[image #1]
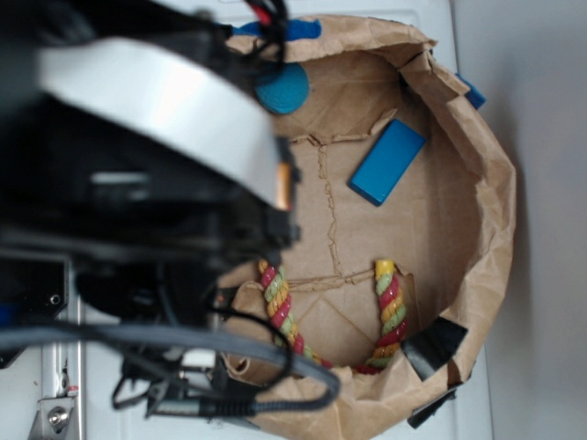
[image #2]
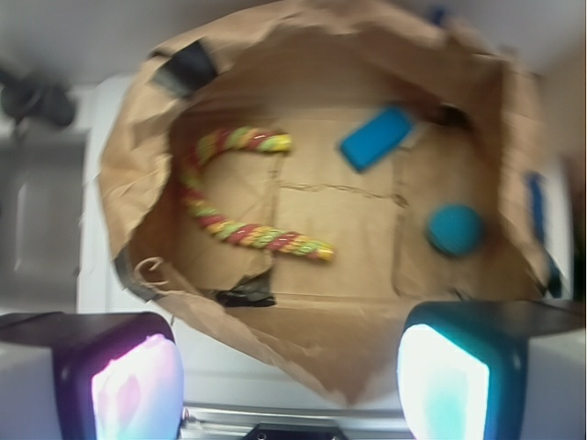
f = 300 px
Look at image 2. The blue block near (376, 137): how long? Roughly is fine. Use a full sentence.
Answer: From one end to the other, the blue block near (376, 137) is roughly 7cm.
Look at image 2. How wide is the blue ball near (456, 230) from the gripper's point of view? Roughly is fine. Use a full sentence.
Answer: The physical width of the blue ball near (456, 230) comes out to 4cm.
